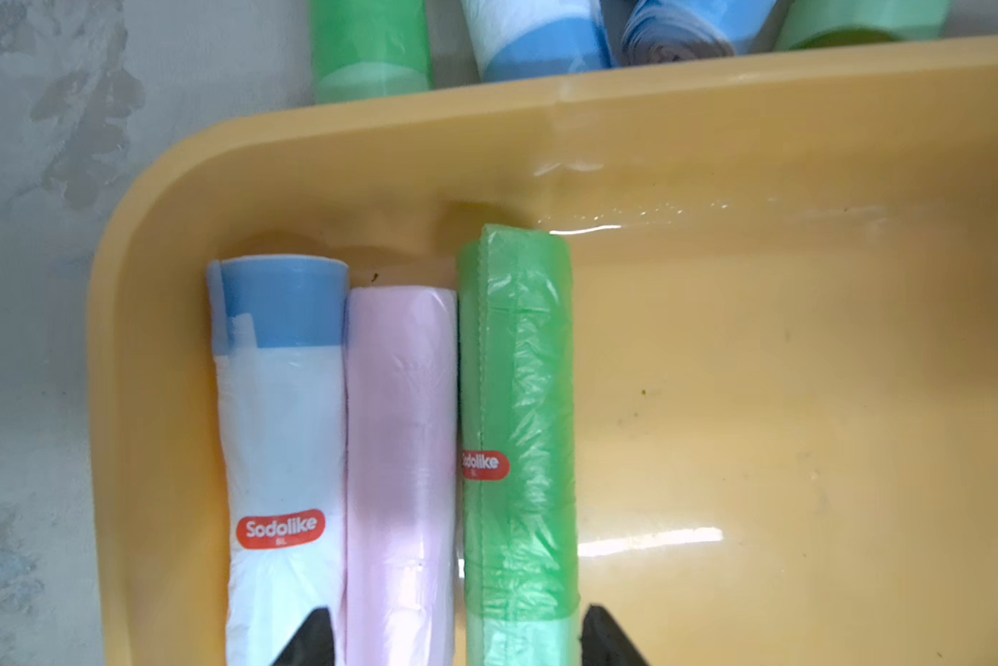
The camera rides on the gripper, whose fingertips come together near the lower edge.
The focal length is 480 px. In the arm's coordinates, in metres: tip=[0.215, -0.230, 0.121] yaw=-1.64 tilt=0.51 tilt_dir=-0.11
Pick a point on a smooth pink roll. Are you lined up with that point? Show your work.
Smooth pink roll: at (400, 495)
Spot straight below the gripper: (455, 517)
Error right in the picture ≈ -0.019 m
Error up in the picture ≈ 0.008 m
Picture right, in the arm's axes = (cos(yaw), sin(yaw)) = (cos(-1.64), sin(-1.64)) = (-0.069, -0.998)
Picture up, in the arm's axes = (-sin(yaw), cos(yaw)) = (0.998, -0.069)
Move = error right × picture right + error up × picture up = -0.019 × (-0.069, -0.998) + 0.008 × (0.998, -0.069) = (0.009, 0.018) m
New position = tip + move = (0.215, -0.230) + (0.009, 0.018) = (0.224, -0.212) m
Length of the move = √(0.009² + 0.018²) = 0.02012 m
Lined up (within 0.02 m)? 0.02012 ≥ 0.02, so no
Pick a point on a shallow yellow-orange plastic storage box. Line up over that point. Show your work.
Shallow yellow-orange plastic storage box: at (115, 458)
Spot straight below the gripper: (455, 517)
Error right in the picture ≈ -0.091 m
Error up in the picture ≈ 0.025 m
Picture right, in the arm's axes = (cos(yaw), sin(yaw)) = (cos(-1.64), sin(-1.64)) = (-0.069, -0.998)
Picture up, in the arm's axes = (-sin(yaw), cos(yaw)) = (0.998, -0.069)
Move = error right × picture right + error up × picture up = -0.091 × (-0.069, -0.998) + 0.025 × (0.998, -0.069) = (0.031, 0.089) m
New position = tip + move = (0.215, -0.230) + (0.031, 0.089) = (0.246, -0.141) m
Length of the move = √(0.031² + 0.089²) = 0.094 m
Lined up before moving (within 0.02 m)? 0.094 ≥ 0.02, so no
